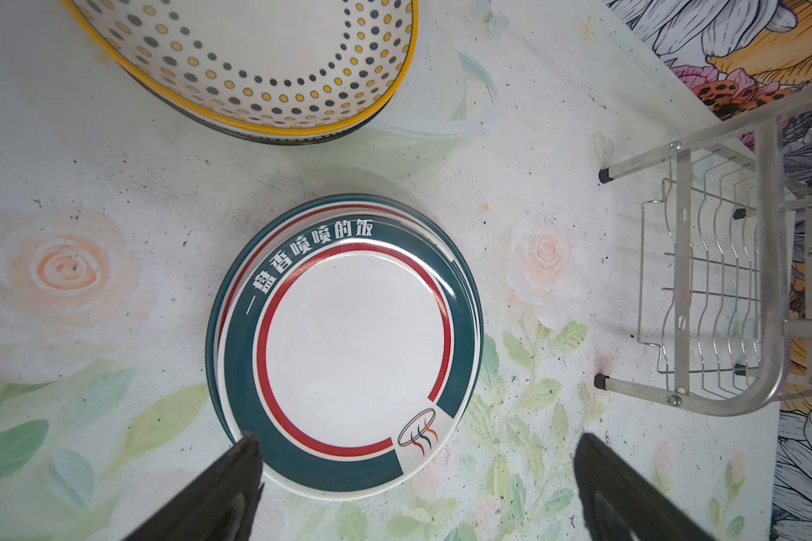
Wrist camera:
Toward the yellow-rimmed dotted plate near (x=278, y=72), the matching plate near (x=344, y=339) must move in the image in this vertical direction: up.
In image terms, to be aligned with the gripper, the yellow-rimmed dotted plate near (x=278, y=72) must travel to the right.
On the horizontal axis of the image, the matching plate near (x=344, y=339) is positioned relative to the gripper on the left.
